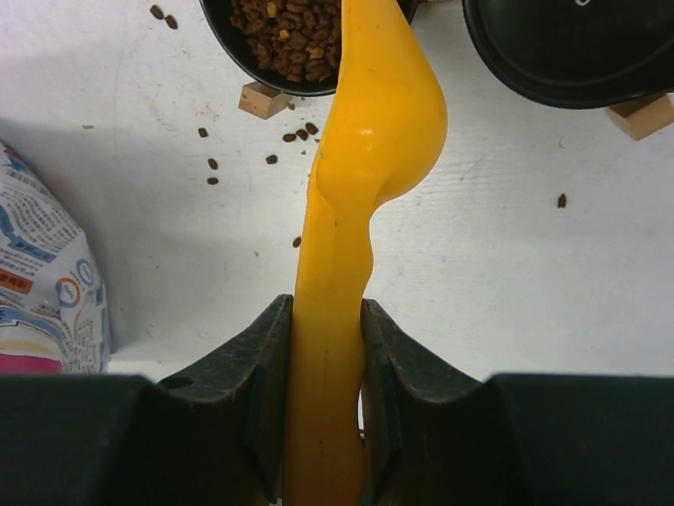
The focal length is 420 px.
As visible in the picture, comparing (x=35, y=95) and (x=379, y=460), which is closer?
(x=379, y=460)

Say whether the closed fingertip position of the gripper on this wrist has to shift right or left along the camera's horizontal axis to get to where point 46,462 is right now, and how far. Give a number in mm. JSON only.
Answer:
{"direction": "left", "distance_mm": 17}

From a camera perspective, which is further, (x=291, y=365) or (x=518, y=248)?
(x=518, y=248)

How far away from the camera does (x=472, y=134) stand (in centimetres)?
28.0

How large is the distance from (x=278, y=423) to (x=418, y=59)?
4.72 inches

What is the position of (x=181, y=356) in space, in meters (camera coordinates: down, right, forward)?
(0.124, -0.181, 0.489)

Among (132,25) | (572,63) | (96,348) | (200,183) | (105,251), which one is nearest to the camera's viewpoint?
(572,63)

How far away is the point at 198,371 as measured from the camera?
3.08 inches

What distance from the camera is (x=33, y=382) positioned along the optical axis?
3.3cm

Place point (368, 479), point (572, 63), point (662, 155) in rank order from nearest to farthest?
point (368, 479) → point (572, 63) → point (662, 155)

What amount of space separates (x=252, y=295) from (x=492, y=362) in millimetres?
232

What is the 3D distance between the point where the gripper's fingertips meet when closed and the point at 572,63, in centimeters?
18.5

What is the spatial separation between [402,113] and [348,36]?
32 mm

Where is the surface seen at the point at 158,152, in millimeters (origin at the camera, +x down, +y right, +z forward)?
(-85, -152, 355)

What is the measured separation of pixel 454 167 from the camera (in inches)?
11.56

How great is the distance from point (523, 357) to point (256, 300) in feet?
0.823

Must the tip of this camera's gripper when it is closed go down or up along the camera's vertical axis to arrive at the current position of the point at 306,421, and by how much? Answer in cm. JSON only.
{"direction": "down", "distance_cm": 2.6}

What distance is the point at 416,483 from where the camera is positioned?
6.0cm

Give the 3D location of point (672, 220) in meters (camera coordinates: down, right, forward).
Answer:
(-0.020, 0.224, 0.272)

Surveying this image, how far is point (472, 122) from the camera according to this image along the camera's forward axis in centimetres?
27.6

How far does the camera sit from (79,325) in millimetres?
363

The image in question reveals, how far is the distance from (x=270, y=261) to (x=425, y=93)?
26.9 cm

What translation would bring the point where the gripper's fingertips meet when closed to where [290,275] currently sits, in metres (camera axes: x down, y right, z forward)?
(0.003, -0.038, 0.234)

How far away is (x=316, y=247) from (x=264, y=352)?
4.3cm

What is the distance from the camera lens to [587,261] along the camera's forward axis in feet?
0.988

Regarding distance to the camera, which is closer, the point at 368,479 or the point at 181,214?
the point at 368,479

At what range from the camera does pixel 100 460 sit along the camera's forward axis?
0.030 meters
